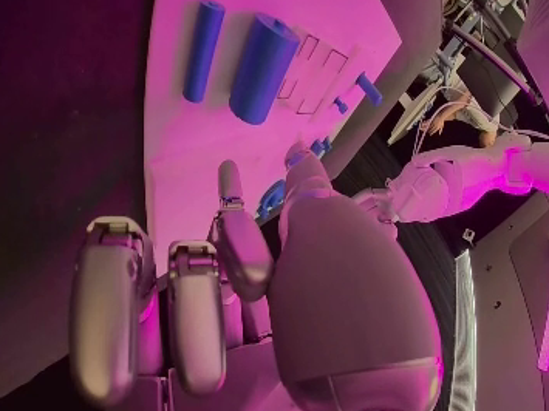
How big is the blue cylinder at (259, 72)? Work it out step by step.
Actual size ≈ 6.1 cm
Edge pixels: (241, 118), (280, 21)
Size in the image = √((280 − 241)² + (118 − 21)²) = 105 px
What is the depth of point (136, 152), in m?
0.132
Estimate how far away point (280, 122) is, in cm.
23.7
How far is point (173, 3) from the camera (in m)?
0.078
